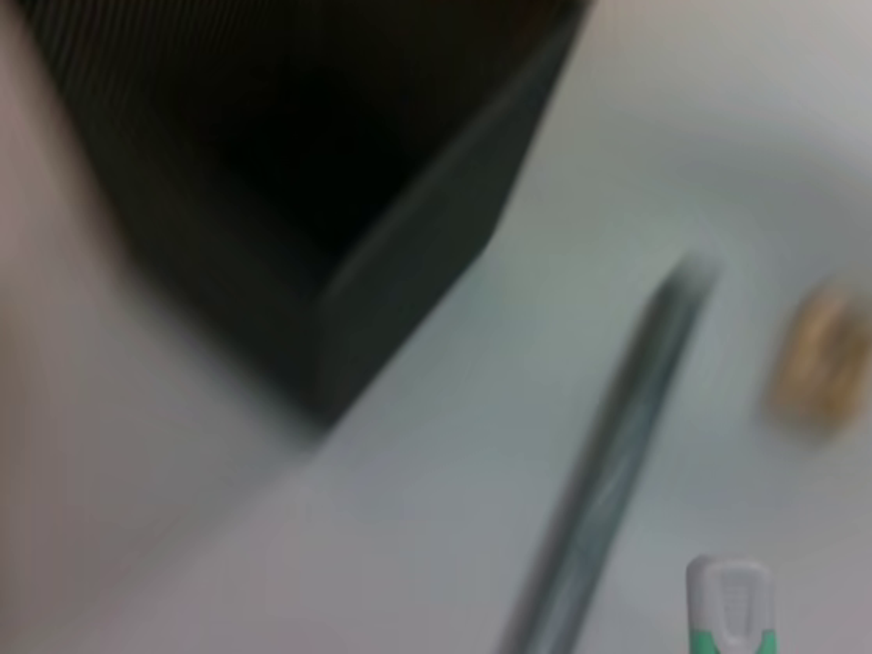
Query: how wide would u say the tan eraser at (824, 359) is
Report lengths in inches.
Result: That'd be about 1.0 in.
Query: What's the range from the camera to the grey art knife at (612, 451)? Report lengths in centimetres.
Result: 24.2 cm.
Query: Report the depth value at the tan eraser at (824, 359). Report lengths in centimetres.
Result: Depth: 26.2 cm.
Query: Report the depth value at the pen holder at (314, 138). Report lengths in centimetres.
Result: Somewhere near 26.2 cm.
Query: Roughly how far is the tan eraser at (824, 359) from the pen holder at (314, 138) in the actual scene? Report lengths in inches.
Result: It comes to 6.0 in.
